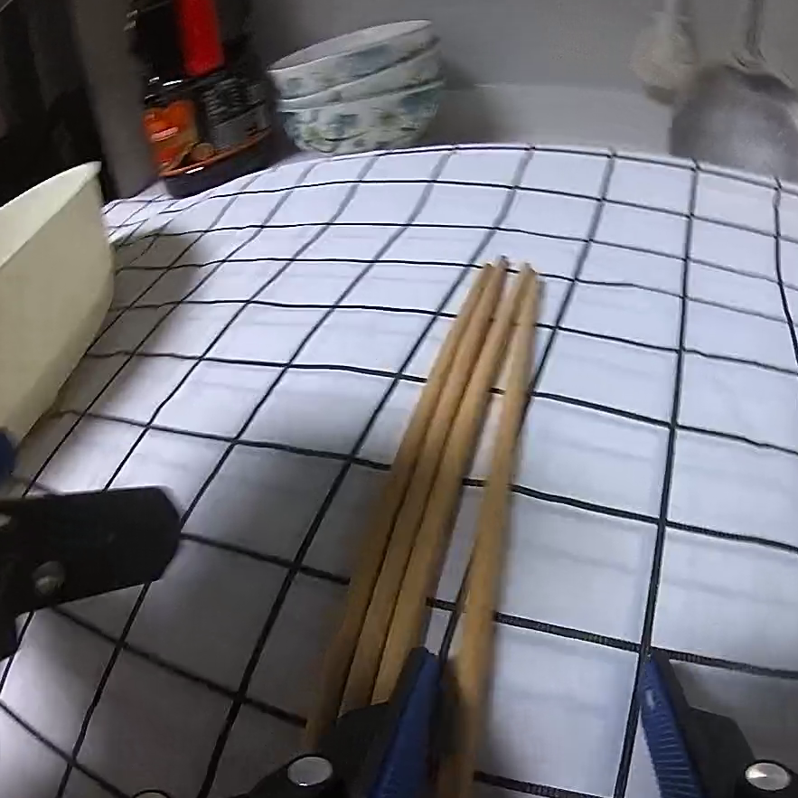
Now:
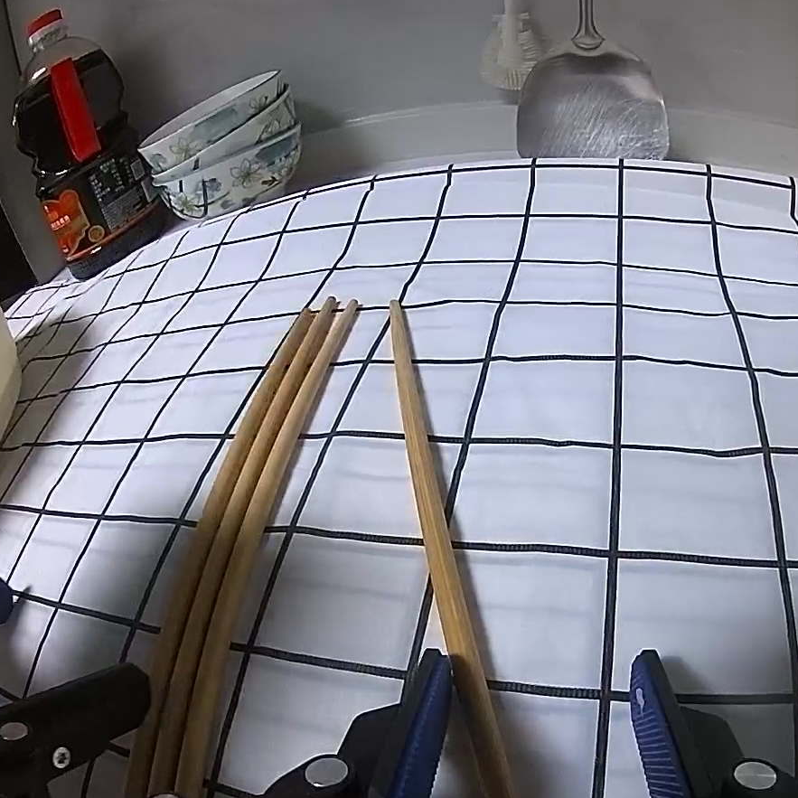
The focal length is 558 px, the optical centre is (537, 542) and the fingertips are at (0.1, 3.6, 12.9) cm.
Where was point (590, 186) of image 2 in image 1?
[749, 200]
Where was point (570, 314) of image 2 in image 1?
[745, 321]
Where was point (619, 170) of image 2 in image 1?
[776, 191]
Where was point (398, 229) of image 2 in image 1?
[560, 202]
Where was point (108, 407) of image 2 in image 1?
[233, 326]
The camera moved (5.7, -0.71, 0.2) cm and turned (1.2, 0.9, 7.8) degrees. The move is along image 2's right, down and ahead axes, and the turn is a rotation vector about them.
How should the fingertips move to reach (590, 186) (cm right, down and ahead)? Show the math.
In image 1: (749, 200)
Lens distortion: too large to triangulate
Depth ≈ 24.7 cm
Right of the camera ≈ 2.8 cm
Down from the camera ≈ -18.6 cm
From the fingertips = (right, down, depth) − fingertips = (2.8, -18.6, 24.7) − (0.1, 3.6, 12.9) = (2.7, -22.2, 11.8) cm
Between the fingers? no
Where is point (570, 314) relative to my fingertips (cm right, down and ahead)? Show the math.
In image 1: (745, 321)
Lens distortion: too large to triangulate
Depth ≈ 20.5 cm
Right of the camera ≈ 1.3 cm
Down from the camera ≈ -8.9 cm
From the fingertips = (right, down, depth) − fingertips = (1.3, -8.9, 20.5) − (0.1, 3.6, 12.9) = (1.2, -12.5, 7.6) cm
Between the fingers? no
